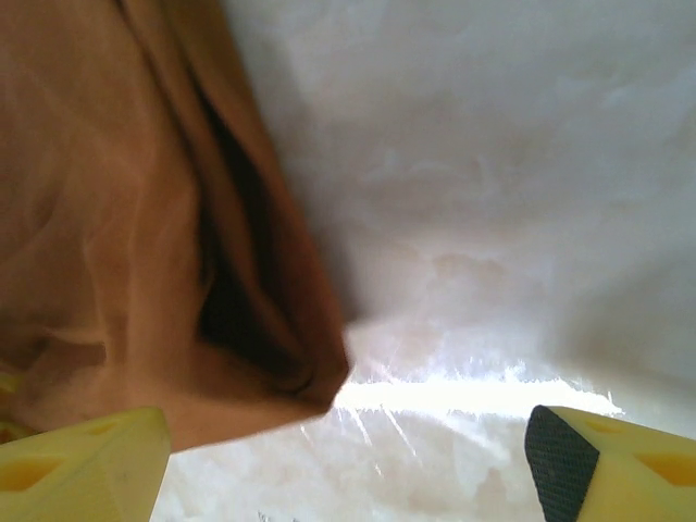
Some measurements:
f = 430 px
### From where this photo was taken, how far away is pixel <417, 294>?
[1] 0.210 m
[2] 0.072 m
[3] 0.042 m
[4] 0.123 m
4

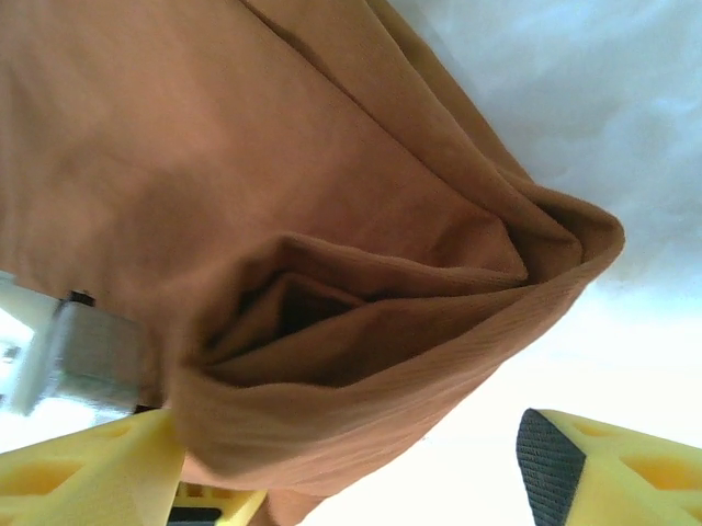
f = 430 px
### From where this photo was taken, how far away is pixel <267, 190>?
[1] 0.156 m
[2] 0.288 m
1

